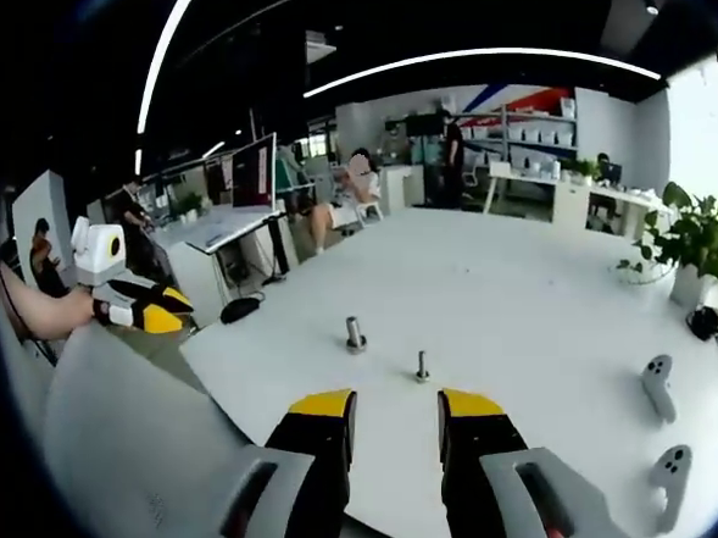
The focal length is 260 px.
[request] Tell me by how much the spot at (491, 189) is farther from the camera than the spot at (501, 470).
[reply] Approx. 2.83 m.
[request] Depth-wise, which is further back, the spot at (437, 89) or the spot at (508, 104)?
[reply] The spot at (437, 89).
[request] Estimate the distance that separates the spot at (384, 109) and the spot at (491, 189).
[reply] Approx. 3.92 m.
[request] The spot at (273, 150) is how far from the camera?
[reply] Approx. 0.69 m.
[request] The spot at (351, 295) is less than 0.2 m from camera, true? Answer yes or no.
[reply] No.
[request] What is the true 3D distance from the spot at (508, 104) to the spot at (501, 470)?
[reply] Approx. 6.30 m.
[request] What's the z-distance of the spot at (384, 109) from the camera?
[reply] Approx. 5.34 m.
